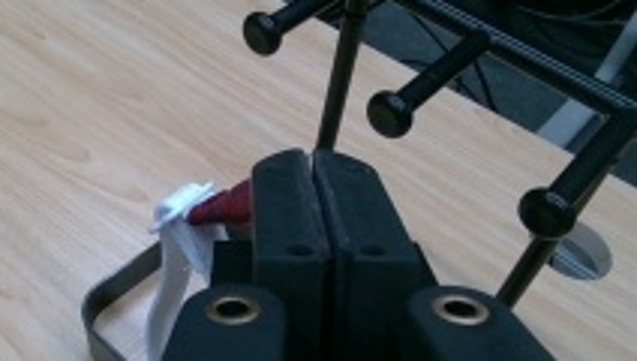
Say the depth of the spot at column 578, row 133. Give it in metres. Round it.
1.51

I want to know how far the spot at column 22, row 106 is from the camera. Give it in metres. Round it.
0.41

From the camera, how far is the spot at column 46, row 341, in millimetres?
300

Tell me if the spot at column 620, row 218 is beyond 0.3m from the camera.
Yes.

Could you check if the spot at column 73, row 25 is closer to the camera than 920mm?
Yes.

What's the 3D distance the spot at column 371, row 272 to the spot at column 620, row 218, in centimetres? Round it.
40

